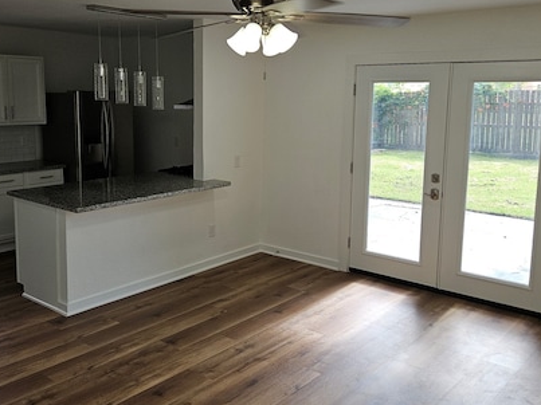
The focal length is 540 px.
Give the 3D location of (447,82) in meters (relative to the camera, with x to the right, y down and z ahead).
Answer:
(1.43, -0.98, 4.45)

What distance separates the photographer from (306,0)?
251cm

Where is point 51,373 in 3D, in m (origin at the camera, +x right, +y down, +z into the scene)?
(-1.31, 1.02, 3.26)

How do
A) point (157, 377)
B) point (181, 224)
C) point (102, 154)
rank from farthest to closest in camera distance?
point (102, 154)
point (181, 224)
point (157, 377)

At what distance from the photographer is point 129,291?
4.52 metres

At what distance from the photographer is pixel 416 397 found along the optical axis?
3177mm

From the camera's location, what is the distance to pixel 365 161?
499 centimetres

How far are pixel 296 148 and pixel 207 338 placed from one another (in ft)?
7.52

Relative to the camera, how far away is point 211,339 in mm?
3803

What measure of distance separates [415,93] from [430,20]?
1.96 feet

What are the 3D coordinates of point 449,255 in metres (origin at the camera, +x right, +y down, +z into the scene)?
(1.49, 0.44, 4.70)

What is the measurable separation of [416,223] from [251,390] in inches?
92.3

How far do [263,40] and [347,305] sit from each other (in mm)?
2479

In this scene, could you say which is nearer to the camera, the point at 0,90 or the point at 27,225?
the point at 27,225

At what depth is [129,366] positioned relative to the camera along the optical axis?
3.38 metres

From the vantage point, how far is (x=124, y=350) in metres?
3.59

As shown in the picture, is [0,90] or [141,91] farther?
[0,90]

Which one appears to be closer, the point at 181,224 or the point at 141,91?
the point at 141,91

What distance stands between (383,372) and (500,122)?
2144 mm

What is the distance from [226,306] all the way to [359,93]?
221 centimetres

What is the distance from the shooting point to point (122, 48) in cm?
677

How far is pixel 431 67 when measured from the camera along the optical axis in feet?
14.8

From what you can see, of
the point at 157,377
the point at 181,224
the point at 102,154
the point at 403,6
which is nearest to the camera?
the point at 157,377
